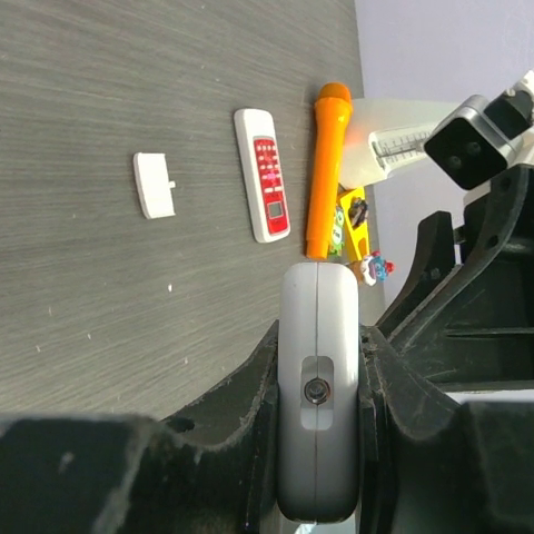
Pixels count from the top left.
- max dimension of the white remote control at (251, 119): 133mm.
